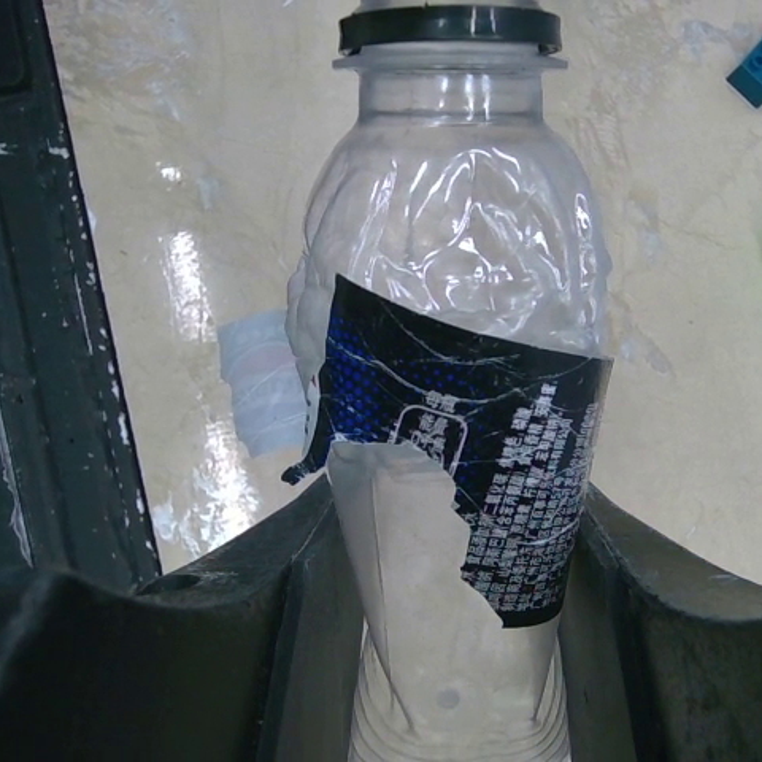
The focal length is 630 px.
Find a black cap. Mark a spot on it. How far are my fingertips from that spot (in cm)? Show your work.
Where the fingertips would meet: pixel (460, 465), depth ≈ 14.9 cm
Black cap: pixel (384, 32), depth ≈ 7.5 cm
Ahead = object depth − fingertip depth = 7.5 − 14.9 = -7.4 cm
Right of the fingertips ≈ -0.8 cm
Down from the fingertips ≈ -6.1 cm
Distance = √(ahead² + right² + down²) = √((-7.4)² + (-0.8)² + (-6.1)²) = 9.6 cm
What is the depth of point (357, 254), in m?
0.07
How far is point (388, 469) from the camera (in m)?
0.08
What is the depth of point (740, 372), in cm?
42.6
